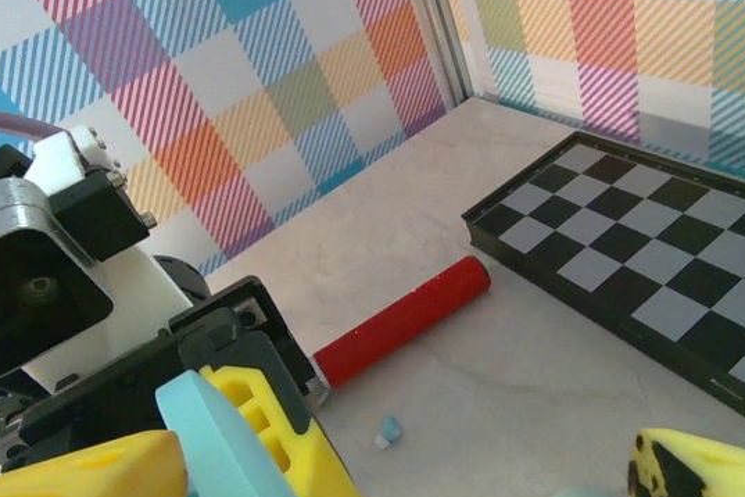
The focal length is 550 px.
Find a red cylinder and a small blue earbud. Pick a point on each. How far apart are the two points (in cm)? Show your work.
Red cylinder: pixel (403, 322), depth ≈ 52.0 cm
Small blue earbud: pixel (389, 432), depth ≈ 45.9 cm
Offset across the image ≈ 8.6 cm
Depth offset = 52.0 - 45.9 = 6.1 cm
Distance = √(offset across the image² + depth offset²) = √(8.6² + 6.1²) = 10.5 cm
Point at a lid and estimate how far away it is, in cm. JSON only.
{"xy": [237, 487], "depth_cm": 9.4}
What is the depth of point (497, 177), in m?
0.69
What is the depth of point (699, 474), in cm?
7.3
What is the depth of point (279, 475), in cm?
11.1
